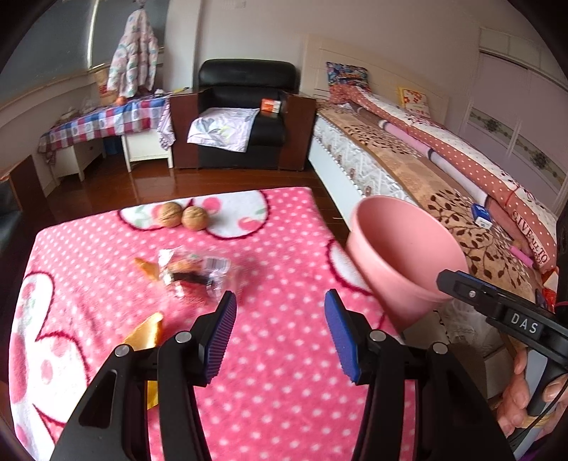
### What is the depth value of the bed located at (408, 167), in cm? No need to be exact. Just the number.
61

### What is the depth value of the small orange scrap located at (147, 268), in cm? No need to be exact. Just the number.
21

### What is the depth value of the pink dotted blanket located at (284, 372), in cm? No need to be exact. Just the number.
18

### What is the depth value of the yellow-orange wrapper located at (145, 333), in cm? No need to be exact. Just the number.
17

### What is the depth value of point (119, 143), in cm? No need to be exact. Just the number.
145

### What is the depth value of the pink bin located at (400, 255), in cm? No need to be exact. Just the number.
43

### Along the viewing direction, how far away is the black armchair located at (247, 76), in cm? No need to be exact. Just the number.
136

### What is the depth value of point (205, 406), in cm? No need to be exact. Just the number.
14

